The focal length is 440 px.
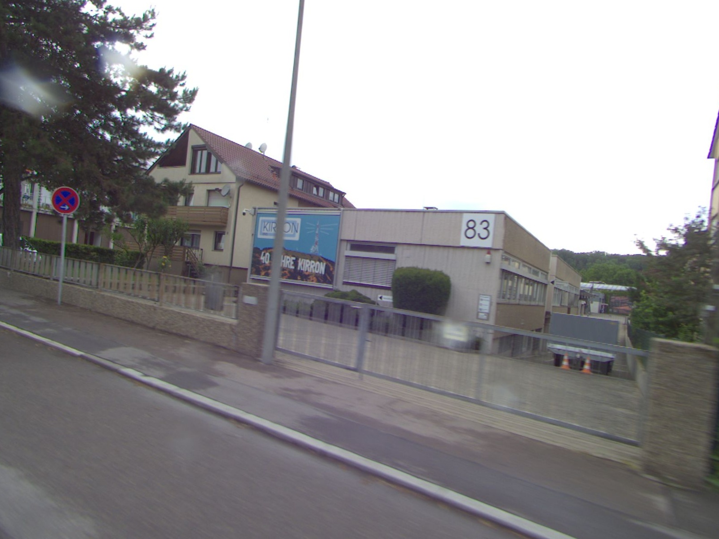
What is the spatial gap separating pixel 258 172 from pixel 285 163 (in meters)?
25.8

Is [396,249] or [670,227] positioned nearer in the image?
[670,227]

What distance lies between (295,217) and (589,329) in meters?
13.2

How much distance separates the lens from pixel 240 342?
7.27m

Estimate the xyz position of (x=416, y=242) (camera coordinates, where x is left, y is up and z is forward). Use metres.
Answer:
(-2.28, 1.03, 17.90)

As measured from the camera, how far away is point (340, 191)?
3910cm

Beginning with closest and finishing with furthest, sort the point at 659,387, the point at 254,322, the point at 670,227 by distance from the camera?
the point at 659,387 < the point at 254,322 < the point at 670,227

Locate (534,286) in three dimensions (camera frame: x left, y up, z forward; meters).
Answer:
(-9.19, -0.89, 23.31)

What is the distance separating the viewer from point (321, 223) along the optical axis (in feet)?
66.4

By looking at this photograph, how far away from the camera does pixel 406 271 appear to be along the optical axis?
16.3m

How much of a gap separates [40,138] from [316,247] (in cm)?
1090

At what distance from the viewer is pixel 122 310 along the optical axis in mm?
9095

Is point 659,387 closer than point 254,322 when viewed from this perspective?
Yes

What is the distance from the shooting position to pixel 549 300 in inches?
1150

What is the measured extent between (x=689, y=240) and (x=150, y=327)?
13040mm

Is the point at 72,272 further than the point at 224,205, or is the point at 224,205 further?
the point at 224,205

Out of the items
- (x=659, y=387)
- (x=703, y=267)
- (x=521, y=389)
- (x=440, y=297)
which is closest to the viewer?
(x=659, y=387)

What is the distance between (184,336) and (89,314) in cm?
280

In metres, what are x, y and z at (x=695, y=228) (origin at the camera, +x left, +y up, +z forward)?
(-8.89, 1.04, 11.87)

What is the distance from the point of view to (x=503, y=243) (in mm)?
16299

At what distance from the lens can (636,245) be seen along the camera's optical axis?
42.5ft

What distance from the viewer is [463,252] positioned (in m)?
17.0

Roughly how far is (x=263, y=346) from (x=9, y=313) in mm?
5438
